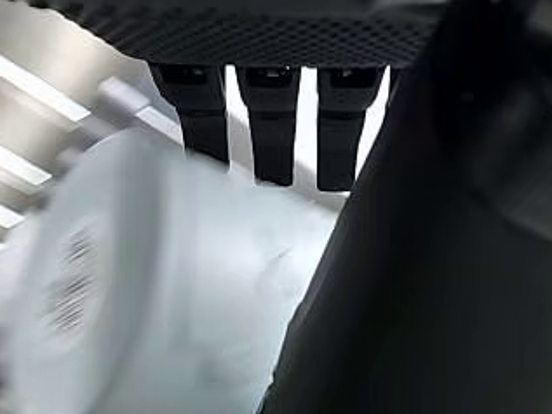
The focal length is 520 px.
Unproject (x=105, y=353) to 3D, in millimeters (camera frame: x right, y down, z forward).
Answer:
(-35, 31, 109)

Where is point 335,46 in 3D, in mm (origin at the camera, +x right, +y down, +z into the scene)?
(9, -23, 75)

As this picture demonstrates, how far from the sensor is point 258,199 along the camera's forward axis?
0.11 m

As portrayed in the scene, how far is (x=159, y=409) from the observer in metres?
0.11

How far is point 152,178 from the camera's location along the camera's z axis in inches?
4.51

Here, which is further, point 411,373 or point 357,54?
point 357,54

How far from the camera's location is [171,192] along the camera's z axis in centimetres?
11.1

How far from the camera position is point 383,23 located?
6.7cm

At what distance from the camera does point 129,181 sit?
12.1cm

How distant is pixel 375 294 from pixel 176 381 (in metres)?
0.07

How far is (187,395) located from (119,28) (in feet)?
0.24

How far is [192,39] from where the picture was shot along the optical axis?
76mm

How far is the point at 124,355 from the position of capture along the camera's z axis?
10.5 cm

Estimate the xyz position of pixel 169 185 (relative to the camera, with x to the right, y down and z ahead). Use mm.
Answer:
(-22, -5, 112)

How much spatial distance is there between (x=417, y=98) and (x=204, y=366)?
7.9cm

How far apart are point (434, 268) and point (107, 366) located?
0.08 meters

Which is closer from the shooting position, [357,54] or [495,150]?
[495,150]

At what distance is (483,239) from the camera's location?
0.04m

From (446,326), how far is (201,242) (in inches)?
2.63

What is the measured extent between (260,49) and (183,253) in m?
0.05
